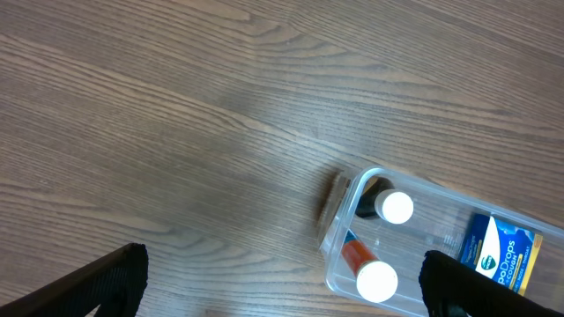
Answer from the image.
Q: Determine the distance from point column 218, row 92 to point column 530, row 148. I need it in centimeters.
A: 43.1 cm
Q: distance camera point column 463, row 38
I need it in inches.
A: 14.9 in
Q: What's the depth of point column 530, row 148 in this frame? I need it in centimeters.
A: 39.5 cm
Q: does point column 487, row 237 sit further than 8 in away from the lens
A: yes
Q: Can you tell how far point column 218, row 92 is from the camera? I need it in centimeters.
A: 35.3 cm
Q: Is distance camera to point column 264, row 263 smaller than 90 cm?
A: yes
